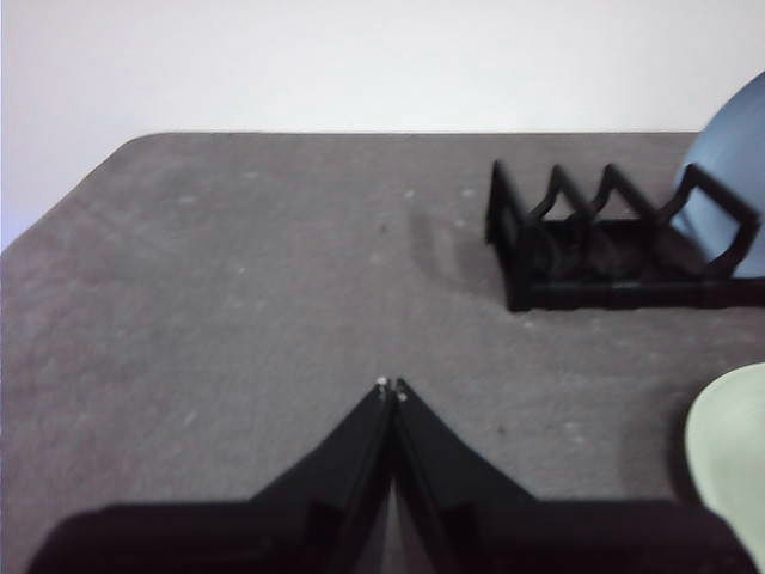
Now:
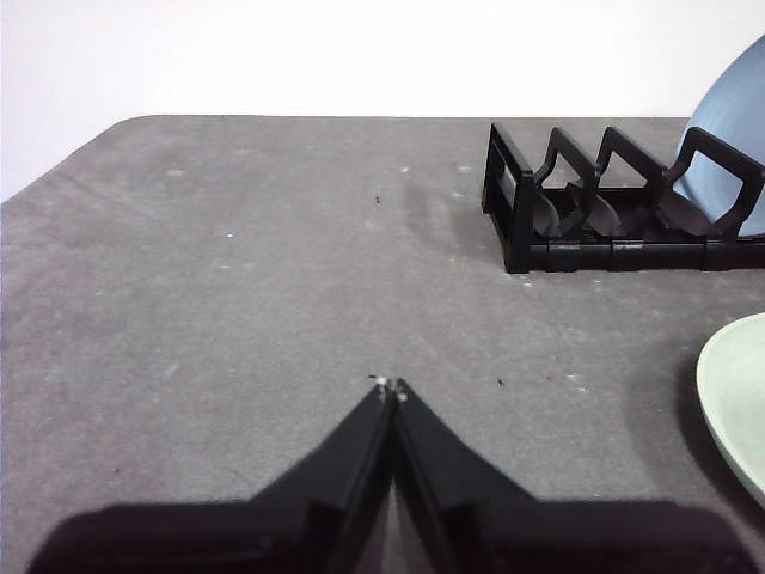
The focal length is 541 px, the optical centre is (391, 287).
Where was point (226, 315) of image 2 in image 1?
[240, 358]
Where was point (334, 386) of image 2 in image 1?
hidden
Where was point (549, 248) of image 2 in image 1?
[549, 288]
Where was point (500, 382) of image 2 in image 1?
[501, 430]
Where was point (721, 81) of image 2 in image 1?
[721, 116]
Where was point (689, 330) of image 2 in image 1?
[683, 375]
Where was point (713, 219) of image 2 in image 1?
[709, 258]
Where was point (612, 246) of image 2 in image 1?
[611, 286]
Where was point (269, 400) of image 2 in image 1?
[283, 449]
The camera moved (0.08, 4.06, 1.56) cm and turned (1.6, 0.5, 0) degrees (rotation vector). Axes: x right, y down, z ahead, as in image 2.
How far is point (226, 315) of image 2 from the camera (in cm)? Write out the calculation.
In image 1: (240, 358)
Lens distortion: small
With the camera's turn undone = (240, 358) rotated by (-1.6, -0.5, 0) degrees = (234, 374)
Shift in y = 374 − 315 = 59 px
Pixels from centre = 374 − 287 = 87 px
Depth = (focal length × move down − pixels from centre × move ahead) ÷ shift = (541 × 4.06 − 87 × 1.56) ÷ 59 = (2196.46 − 135.72) ÷ 59 = 2060.74 ÷ 59 = 34.9 cm
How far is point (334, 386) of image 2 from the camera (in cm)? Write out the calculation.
In image 1: hidden, so can't triangulate
Depth by eye ≈ 30.0 cm
